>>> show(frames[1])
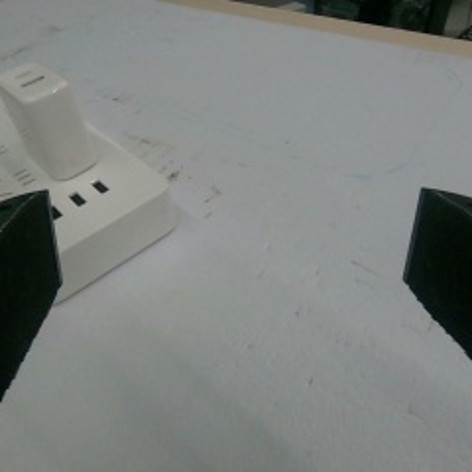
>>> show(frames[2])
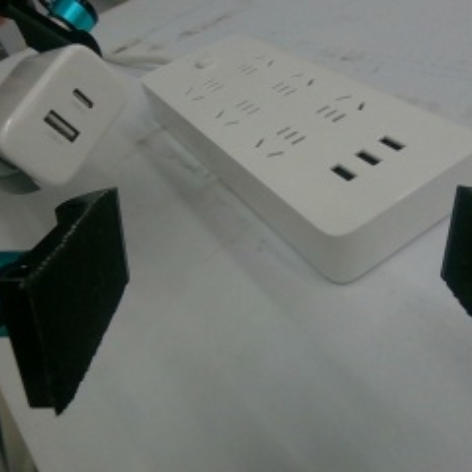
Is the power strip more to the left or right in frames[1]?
Left.
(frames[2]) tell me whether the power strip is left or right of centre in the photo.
Right.
